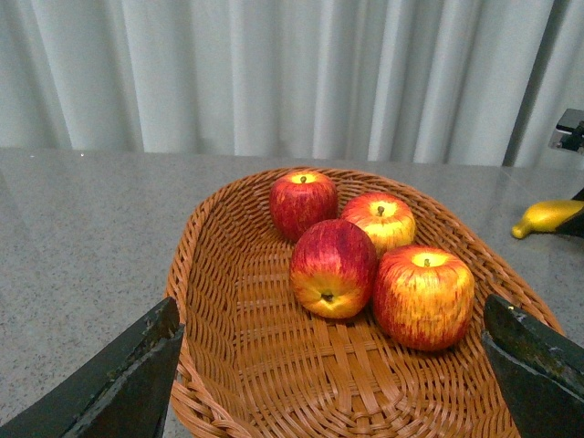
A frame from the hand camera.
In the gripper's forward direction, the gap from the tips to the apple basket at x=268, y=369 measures 8.6 centimeters.
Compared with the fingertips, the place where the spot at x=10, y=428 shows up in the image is lower.
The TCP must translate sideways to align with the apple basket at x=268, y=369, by 2.4 centimeters to the left.
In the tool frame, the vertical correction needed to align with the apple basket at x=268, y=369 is 13.8 centimeters down.
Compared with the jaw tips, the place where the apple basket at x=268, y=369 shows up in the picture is lower.
